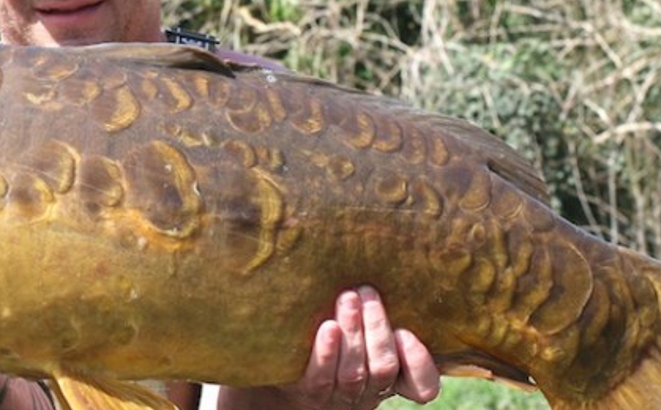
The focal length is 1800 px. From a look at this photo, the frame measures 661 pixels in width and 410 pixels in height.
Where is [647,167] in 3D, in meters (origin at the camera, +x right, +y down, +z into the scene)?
(1.67, -0.20, 9.66)

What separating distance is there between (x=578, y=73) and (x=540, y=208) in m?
7.10

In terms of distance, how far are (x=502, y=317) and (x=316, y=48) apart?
23.5ft

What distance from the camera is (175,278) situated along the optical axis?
7.76ft

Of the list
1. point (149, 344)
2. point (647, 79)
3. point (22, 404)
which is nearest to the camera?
point (149, 344)

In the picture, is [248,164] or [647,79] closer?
[248,164]

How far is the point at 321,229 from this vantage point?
8.08 feet

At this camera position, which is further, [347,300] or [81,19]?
[81,19]

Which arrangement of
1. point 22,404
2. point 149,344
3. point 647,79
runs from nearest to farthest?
point 149,344, point 22,404, point 647,79

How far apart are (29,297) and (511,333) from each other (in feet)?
2.31

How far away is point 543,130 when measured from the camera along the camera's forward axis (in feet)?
31.5

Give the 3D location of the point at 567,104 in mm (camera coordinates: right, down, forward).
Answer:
(1232, -525, 9512)

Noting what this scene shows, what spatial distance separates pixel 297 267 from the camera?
8.04ft

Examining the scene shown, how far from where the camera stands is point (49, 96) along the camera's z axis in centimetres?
240

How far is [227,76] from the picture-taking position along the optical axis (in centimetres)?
253

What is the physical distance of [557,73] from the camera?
9.80 metres

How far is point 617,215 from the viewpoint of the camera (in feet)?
31.8

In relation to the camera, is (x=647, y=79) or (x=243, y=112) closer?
(x=243, y=112)

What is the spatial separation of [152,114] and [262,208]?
0.20 m

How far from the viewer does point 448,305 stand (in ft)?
8.38

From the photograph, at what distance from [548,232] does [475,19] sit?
7.36 meters

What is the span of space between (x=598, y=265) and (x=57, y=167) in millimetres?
806

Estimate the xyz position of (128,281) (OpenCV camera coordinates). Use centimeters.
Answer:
(-26, 10, 234)
